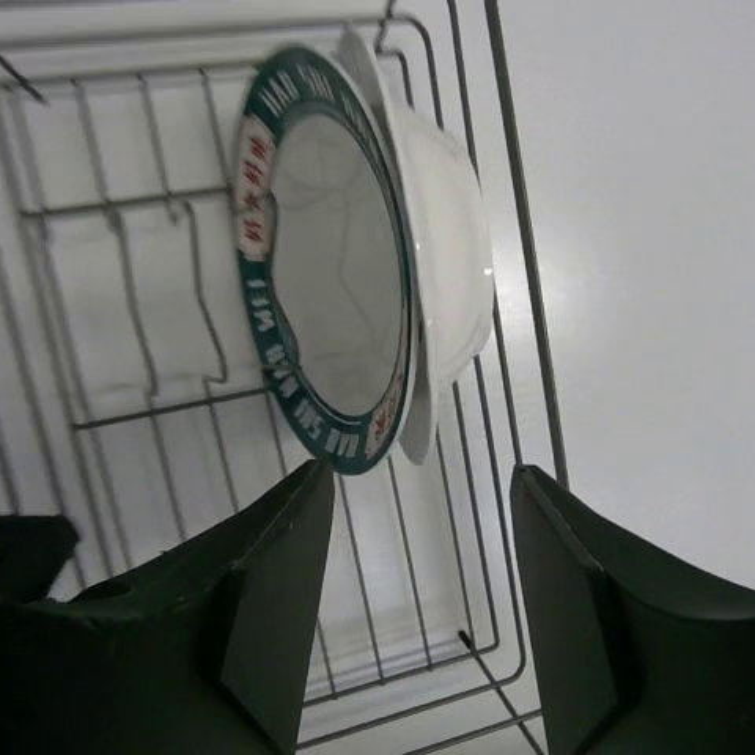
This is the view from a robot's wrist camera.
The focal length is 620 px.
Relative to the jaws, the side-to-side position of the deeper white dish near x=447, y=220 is 1.1 cm to the right.
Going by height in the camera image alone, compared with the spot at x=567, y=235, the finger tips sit lower.
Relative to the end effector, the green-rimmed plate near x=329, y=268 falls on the left.
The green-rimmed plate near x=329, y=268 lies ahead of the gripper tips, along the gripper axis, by 14.3 cm.
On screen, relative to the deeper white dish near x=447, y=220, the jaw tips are lower.
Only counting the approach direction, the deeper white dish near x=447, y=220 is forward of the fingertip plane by 10.2 cm.
